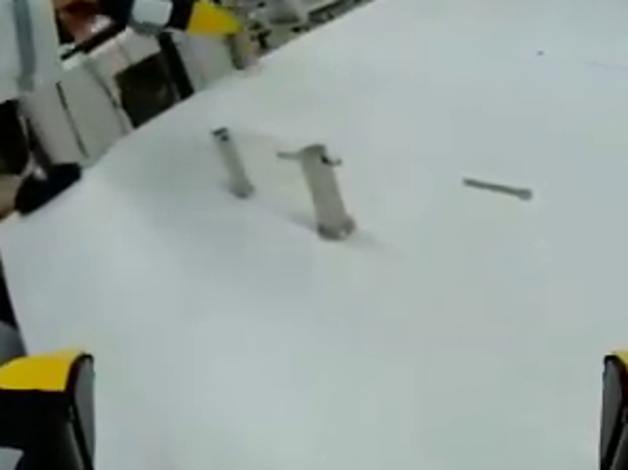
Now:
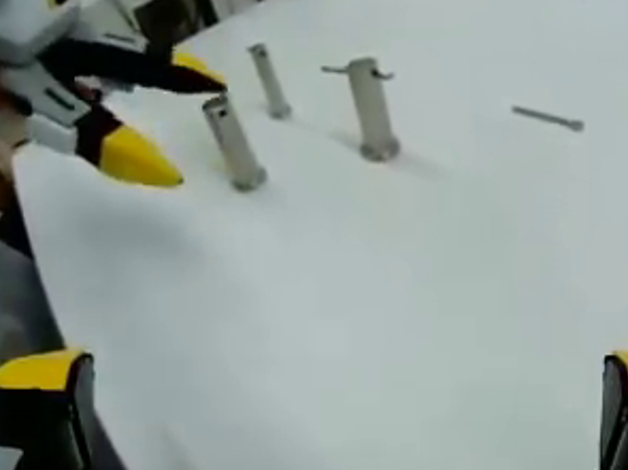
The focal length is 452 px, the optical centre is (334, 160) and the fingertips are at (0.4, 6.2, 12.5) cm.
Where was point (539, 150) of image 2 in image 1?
[493, 219]
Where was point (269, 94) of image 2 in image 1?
[232, 173]
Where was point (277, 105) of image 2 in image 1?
[241, 183]
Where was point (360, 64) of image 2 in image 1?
[311, 151]
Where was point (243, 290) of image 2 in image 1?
[208, 362]
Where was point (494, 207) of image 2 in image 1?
[444, 281]
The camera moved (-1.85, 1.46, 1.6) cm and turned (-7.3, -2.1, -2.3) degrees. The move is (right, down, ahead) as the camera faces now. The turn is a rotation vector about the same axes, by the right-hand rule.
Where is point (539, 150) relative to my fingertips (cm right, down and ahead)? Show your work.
Same point in image 1: (493, 219)
Lens distortion: too large to triangulate
Depth by eye: about 26.2 cm
Right of the camera: about 12.8 cm
Down from the camera: about -0.7 cm
From the fingertips = (right, down, depth) - fingertips = (12.8, -0.7, 26.2) - (0.4, 6.2, 12.5) = (12.4, -6.9, 13.7) cm
Is that point where the fingertips would close? no
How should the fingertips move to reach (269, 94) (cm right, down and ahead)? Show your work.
Same point in image 1: (232, 173)
Lens distortion: small
With the camera's turn undone = (232, 173) rotated by (7.3, 2.1, 2.3) degrees = (250, 112)
Shift in x = 250 - 269 = -19 px
Pixels from centre = 250 - 334 = -84 px
Depth = (focal length * move right - pixels from centre * move ahead) / shift = (452 * (-1.85) - (-84) * 1.6) / (-19) = (-836.2 - (-134.4)) / (-19) = -701.8 / (-19) = 36.9 cm
Right of the camera = (x - centre x) * depth / focal length = (269 - 334) * 36.9 / 452 = -5.3 cm
Down from the camera = (y - centre y) * depth / focal length = (94 - 160) * 36.9 / 452 = -5.4 cm
From the fingertips = (right, down, depth) - fingertips = (-5.3, -5.4, 36.9) - (0.4, 6.2, 12.5) = (-5.7, -11.6, 24.4) cm
Is that point where the fingertips would close? no
